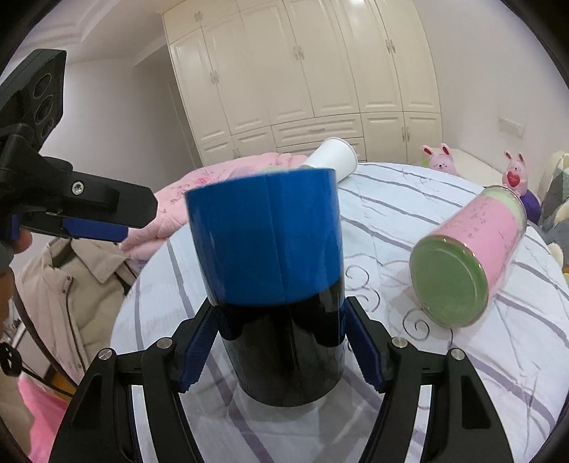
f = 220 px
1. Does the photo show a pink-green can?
Yes.
